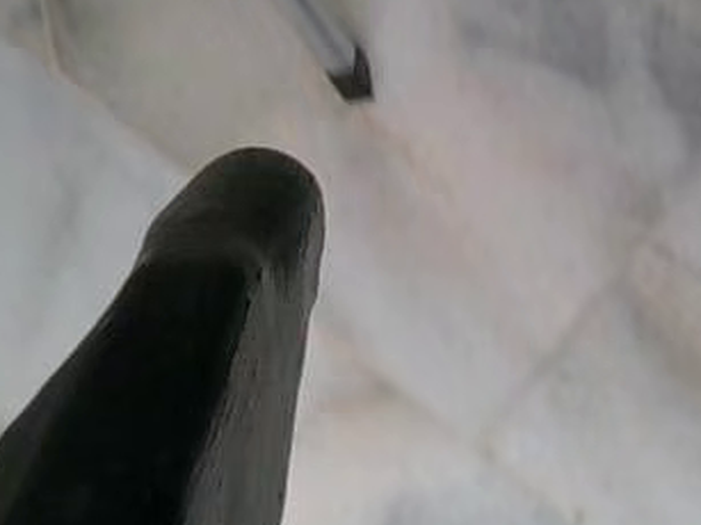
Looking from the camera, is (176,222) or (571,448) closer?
(176,222)

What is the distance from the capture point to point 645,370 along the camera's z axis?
59.3 cm

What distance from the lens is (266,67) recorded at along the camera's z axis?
64.4 centimetres

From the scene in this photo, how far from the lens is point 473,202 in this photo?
2.028ft

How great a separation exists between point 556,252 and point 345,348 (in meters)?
0.17

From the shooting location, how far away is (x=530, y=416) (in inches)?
24.65

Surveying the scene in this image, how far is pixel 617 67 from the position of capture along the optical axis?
1.857 ft

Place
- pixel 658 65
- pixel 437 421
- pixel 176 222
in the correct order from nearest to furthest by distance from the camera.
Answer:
pixel 176 222 < pixel 658 65 < pixel 437 421

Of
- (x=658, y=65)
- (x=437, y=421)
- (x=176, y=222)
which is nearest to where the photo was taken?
(x=176, y=222)

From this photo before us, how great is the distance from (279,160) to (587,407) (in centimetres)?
54.8

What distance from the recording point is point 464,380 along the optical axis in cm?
63.9

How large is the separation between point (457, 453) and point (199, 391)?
1.977 feet

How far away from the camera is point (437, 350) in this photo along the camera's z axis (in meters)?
0.64

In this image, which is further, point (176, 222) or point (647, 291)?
point (647, 291)

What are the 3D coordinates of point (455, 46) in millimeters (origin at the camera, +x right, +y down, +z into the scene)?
(71, -143, 599)

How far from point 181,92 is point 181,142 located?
3.6 centimetres

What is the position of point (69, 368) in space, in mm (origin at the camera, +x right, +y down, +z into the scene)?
(-19, 7, 69)

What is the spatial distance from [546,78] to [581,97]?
0.084ft

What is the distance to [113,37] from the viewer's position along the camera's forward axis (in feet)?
2.24

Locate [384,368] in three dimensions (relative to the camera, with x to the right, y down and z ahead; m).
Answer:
(0.027, 0.075, 0.659)

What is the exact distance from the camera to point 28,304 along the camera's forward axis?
0.74 metres

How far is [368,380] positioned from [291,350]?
1.897 ft

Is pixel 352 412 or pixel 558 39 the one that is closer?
pixel 558 39
